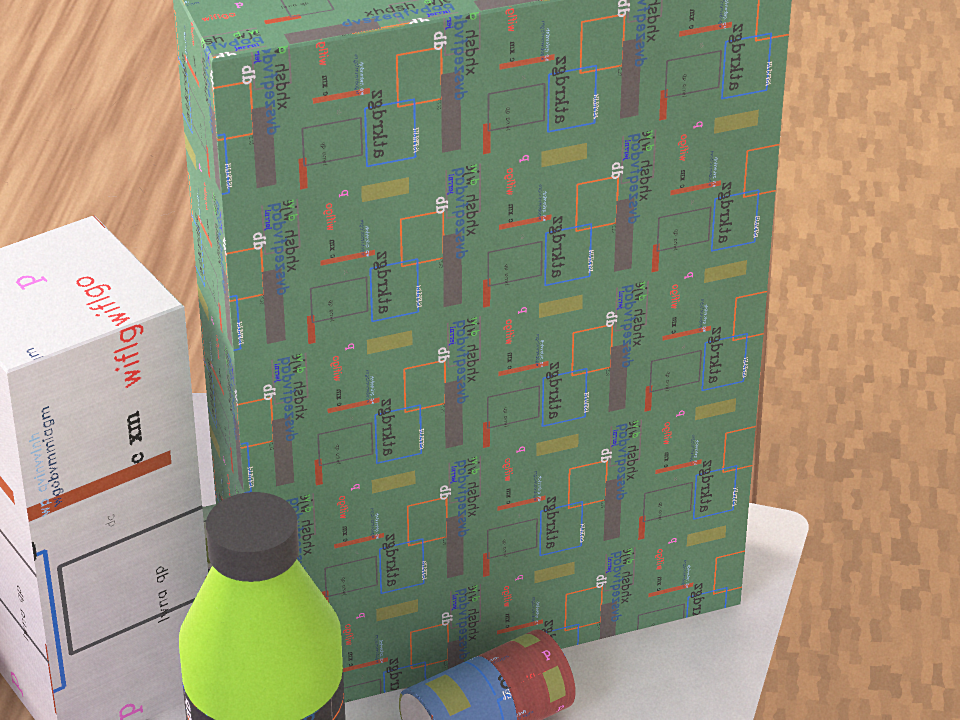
Query: Would you say the bottle at <259, 623> lies more than 1 metre from where the camera is?
Result: No
Query: Estimate how far from the lens the battery at <497, 685> is. I need it in m.
Result: 0.961 metres
Query: Given the surface at <737, 568> and the surface at <503, 218>, return the one farther from the camera.
Result: The surface at <737, 568>
Query: Say whether the surface at <956, 341> sits closer to the lens than the surface at <227, 408> does.
Result: No
Query: From the battery at <497, 685>, how far is the bottle at <259, 623>? I need it in m.
Result: 0.157 metres
Query: Distance between the surface at <737, 568> and the surface at <530, 512> please
I need it in m.
Result: 0.107 metres
Query: Let me know whether the surface at <107, 700> is farther from the camera than 0.41 metres.
Result: Yes
Query: Estimate the camera's range to the surface at <485, 534>. I need it in m.
Result: 0.968 metres
